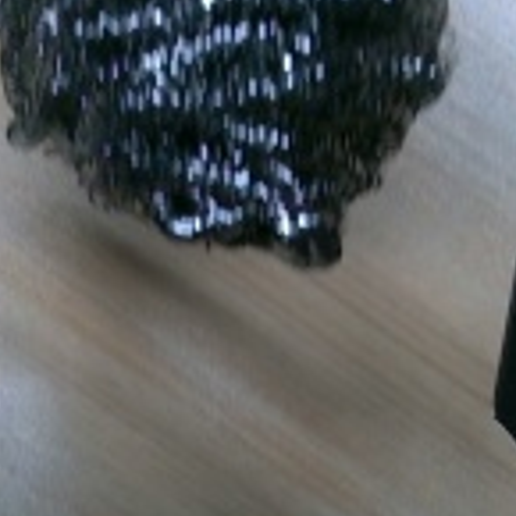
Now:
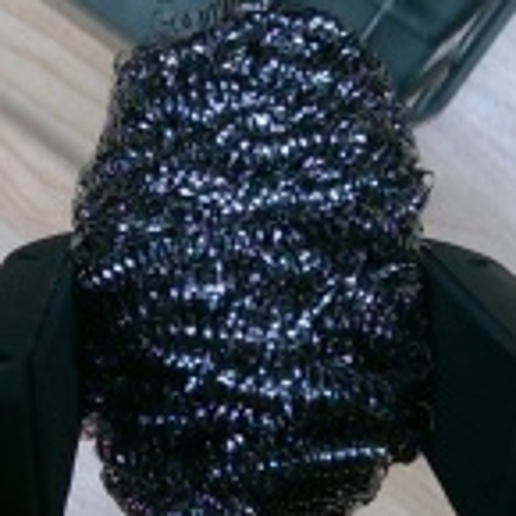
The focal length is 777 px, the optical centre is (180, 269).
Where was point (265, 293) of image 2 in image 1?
moved
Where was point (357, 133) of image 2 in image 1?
moved
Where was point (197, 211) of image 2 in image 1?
moved
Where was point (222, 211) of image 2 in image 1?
moved
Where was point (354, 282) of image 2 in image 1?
moved
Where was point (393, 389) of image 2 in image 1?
on the gripper
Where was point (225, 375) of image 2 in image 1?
moved
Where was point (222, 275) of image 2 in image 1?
moved
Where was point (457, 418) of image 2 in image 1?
on the gripper
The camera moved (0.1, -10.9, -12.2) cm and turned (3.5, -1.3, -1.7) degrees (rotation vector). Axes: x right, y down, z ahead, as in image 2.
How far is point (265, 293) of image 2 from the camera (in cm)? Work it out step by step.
Match in image 1: it moved, so can't triangulate
Estimated depth ≈ 7.8 cm
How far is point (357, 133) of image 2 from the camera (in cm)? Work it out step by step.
Match in image 1: it moved, so can't triangulate
Estimated depth ≈ 8.0 cm
